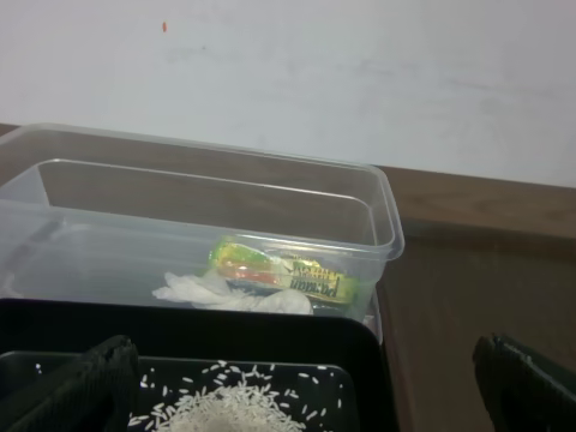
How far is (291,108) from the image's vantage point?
22.63 inches

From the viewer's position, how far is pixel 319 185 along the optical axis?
1.181 feet

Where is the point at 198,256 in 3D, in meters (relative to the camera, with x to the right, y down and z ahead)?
(-0.059, 0.027, 0.261)

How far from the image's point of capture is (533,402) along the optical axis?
2.79 inches

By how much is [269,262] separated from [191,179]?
154 mm

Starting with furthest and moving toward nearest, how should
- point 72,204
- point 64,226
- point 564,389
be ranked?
1. point 72,204
2. point 64,226
3. point 564,389

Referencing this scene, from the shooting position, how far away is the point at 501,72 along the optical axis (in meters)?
0.53

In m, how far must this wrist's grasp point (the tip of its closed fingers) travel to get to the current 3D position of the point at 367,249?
0.15

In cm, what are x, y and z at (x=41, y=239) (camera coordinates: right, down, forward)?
(-16.5, 1.6, 26.6)

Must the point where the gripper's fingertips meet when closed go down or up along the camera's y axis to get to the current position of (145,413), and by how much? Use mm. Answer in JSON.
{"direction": "down", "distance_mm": 88}

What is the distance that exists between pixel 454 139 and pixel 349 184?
12.45 inches

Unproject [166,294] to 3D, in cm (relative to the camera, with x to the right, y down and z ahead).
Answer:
(-8.8, 5.7, 28.7)

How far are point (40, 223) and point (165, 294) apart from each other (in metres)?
0.09

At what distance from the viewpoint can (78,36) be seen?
54.0 centimetres

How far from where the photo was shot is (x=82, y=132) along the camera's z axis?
0.37 m

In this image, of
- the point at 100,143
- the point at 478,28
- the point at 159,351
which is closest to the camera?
the point at 159,351

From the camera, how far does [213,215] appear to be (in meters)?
0.40

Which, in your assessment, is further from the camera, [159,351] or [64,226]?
[159,351]

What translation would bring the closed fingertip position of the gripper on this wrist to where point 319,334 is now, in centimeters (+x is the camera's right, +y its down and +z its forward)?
(2.0, 5.0, 18.2)

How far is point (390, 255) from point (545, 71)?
0.47 m

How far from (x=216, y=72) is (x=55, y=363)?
41.9 cm

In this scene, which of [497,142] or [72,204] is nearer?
[72,204]

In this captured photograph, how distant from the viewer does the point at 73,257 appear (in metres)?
0.27

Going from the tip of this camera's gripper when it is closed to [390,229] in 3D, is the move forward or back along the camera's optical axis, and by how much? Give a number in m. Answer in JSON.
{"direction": "forward", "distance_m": 0.170}

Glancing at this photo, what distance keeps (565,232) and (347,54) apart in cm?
37.3

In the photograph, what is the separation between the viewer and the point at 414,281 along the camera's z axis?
0.38 metres

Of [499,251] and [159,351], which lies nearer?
[159,351]
